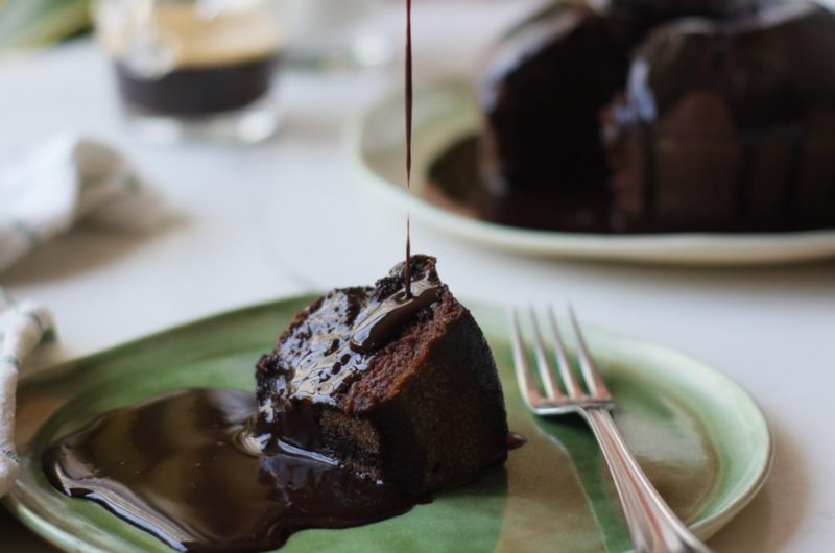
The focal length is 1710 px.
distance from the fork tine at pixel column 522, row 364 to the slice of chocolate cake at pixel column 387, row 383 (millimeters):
76
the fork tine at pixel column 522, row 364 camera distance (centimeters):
52.4
